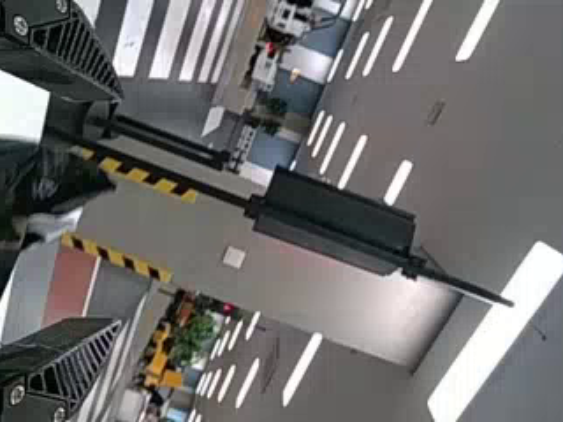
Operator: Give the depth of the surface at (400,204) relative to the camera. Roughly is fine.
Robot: About 401 centimetres
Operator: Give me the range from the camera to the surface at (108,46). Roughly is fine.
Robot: About 206 centimetres
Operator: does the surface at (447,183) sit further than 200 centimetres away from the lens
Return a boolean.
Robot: True
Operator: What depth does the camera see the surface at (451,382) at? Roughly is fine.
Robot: About 236 centimetres
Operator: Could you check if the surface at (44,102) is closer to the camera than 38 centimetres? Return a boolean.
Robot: False
